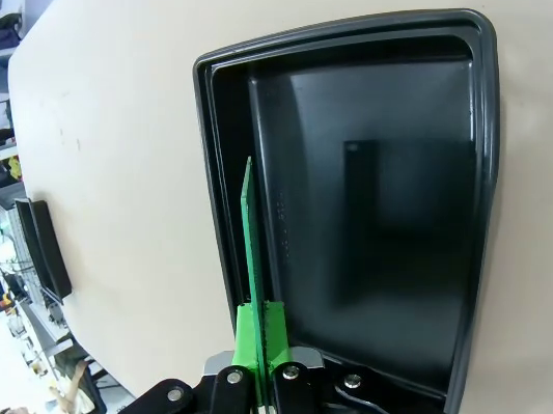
1. How far is the surface at [467, 216] to the bare black tray at [487, 182]?
A) 3.6 centimetres B) 1.7 centimetres
A
2. Distance from camera to the bare black tray at [487, 182]: does it exceed 7 centimetres?
A) No B) Yes
B
3. Which of the surface at [491, 152] or the surface at [480, 318] is the shorter distance from the camera?
A) the surface at [480, 318] B) the surface at [491, 152]
B
4. Could you estimate how far the surface at [259, 315] is from the camera?
A) 46.8 centimetres B) 91.2 centimetres C) 12.3 centimetres D) 24.0 centimetres
C
5. how far away is the surface at [480, 318] from the surface at [259, 315]
A) 10.3 centimetres B) 17.9 centimetres C) 31.0 centimetres D) 53.8 centimetres
A
6. Please verify whether the lens is less than 59 centimetres from the surface at [188, 291].
A) No B) Yes
B
